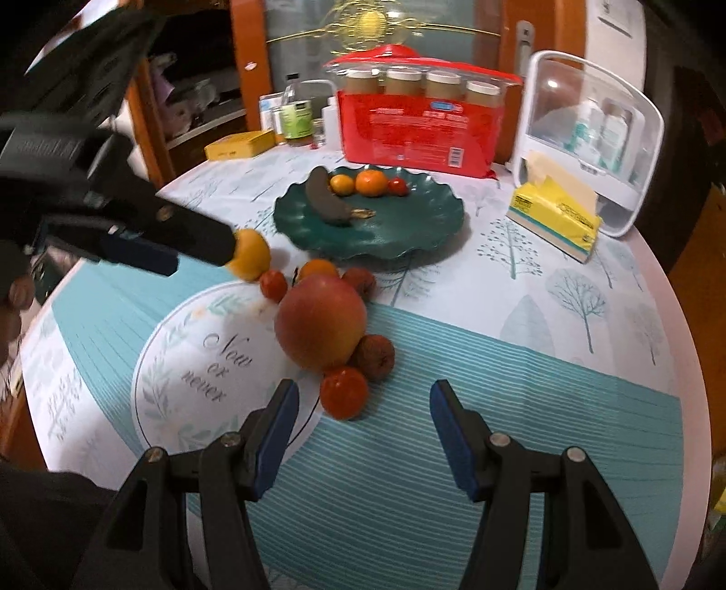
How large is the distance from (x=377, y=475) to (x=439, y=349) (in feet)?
0.362

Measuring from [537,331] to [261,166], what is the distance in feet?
1.920

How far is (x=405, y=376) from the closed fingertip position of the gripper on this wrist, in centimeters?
8.3

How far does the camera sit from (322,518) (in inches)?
5.48

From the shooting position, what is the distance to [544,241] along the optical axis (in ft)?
1.046

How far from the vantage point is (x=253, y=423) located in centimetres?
8.8

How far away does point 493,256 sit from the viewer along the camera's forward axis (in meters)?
0.295

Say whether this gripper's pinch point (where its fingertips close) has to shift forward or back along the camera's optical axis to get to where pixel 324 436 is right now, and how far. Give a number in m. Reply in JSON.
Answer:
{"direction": "forward", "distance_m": 0.048}

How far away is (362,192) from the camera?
0.366 metres

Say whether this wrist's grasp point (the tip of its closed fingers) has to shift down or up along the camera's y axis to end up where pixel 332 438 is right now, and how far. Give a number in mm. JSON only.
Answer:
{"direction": "down", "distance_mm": 50}

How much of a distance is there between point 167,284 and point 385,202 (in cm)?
31.0

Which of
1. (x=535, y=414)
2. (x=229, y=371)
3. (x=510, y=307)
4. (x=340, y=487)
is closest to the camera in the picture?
(x=340, y=487)

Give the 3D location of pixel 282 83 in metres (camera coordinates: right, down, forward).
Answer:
(-0.229, -0.647, 0.560)

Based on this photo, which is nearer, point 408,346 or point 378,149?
point 408,346

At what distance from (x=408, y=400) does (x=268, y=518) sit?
0.131 metres

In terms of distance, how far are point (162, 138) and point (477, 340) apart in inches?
60.58

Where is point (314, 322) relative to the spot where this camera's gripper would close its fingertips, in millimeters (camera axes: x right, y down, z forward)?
(-32, -31, 42)

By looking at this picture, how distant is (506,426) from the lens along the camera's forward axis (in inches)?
6.82

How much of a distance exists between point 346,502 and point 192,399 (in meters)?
0.147

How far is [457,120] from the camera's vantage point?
360 mm

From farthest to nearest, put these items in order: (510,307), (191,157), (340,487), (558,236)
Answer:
(191,157)
(558,236)
(510,307)
(340,487)

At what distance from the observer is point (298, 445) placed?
0.172m

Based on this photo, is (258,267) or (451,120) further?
(451,120)

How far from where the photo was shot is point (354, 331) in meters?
0.181

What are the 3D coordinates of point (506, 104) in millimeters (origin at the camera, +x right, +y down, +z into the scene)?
(298, -435, 400)

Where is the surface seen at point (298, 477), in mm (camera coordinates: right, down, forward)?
(-44, 110, 158)
